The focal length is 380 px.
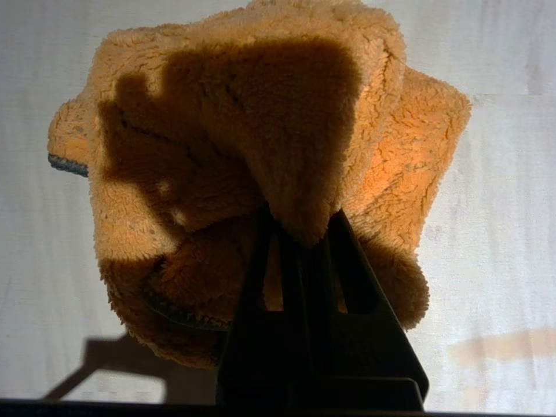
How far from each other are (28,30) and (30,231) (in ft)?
0.267

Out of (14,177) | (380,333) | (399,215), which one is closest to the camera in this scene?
(380,333)

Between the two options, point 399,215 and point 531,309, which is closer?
point 399,215

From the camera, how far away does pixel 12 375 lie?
16.0 centimetres

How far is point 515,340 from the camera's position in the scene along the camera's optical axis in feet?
0.585

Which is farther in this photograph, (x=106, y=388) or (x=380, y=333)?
(x=106, y=388)

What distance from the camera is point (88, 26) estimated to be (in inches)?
5.85

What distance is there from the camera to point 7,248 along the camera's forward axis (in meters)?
0.155

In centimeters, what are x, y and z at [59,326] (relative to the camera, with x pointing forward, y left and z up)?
(16.0, 9.5, -5.2)

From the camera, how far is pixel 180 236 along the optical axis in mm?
122

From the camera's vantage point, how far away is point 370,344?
0.078 metres

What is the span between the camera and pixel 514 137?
168 millimetres

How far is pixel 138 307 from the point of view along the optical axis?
125mm

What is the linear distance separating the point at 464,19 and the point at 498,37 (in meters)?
0.017

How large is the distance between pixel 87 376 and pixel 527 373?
206mm

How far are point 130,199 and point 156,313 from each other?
3.9cm

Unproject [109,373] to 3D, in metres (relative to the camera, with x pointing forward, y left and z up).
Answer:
(0.164, 0.075, -0.074)

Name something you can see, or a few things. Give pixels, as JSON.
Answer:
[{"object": "cloth", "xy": [253, 145]}]
